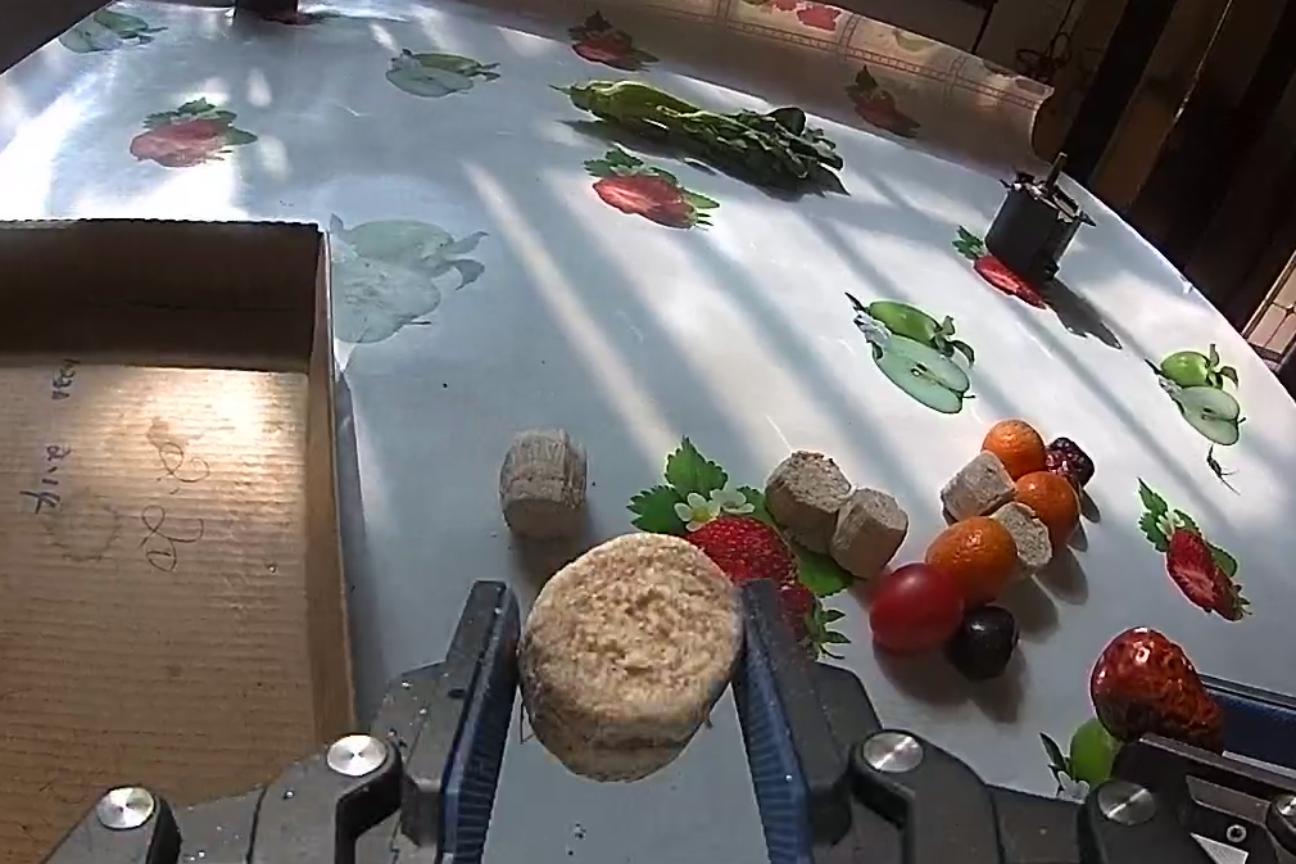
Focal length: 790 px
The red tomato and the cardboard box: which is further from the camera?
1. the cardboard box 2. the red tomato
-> 2
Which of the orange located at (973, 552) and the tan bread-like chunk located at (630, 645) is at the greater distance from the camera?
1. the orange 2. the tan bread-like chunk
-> 1
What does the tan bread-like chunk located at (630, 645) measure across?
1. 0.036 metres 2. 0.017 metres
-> 1
